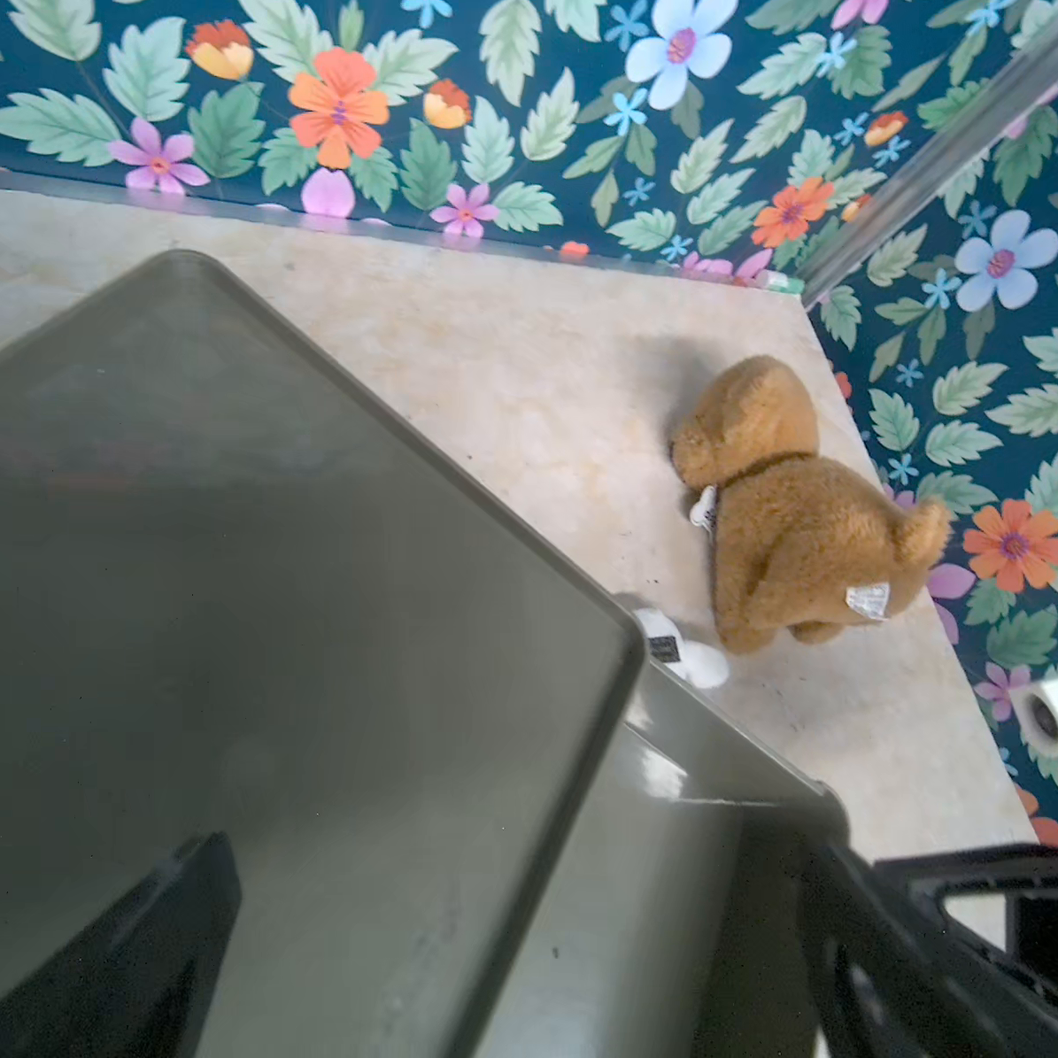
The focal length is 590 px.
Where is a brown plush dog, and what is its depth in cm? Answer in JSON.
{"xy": [813, 536], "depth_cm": 42.3}
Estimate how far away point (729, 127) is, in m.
0.546
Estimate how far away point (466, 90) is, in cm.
45.7
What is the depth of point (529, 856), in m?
0.170
